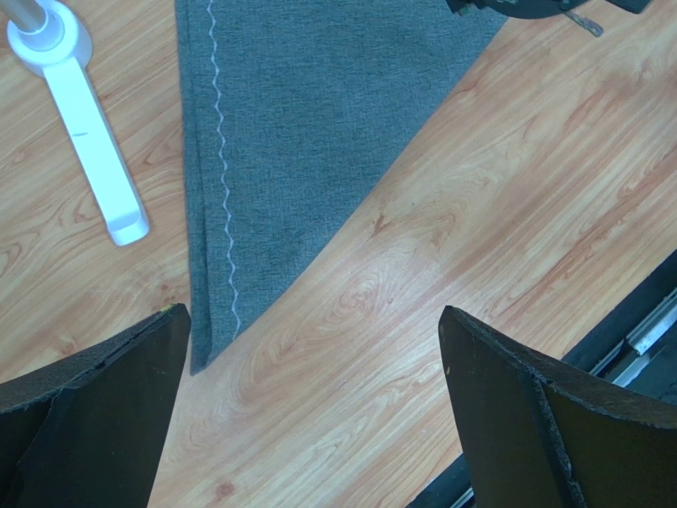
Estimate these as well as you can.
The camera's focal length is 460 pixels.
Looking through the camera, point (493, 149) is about 44 centimeters away.
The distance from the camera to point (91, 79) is 39 centimeters.
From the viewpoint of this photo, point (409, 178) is 42 centimeters away.
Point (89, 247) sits 38 centimeters from the camera.
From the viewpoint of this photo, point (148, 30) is 40 centimeters away.
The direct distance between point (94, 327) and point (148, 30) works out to 26 centimeters.
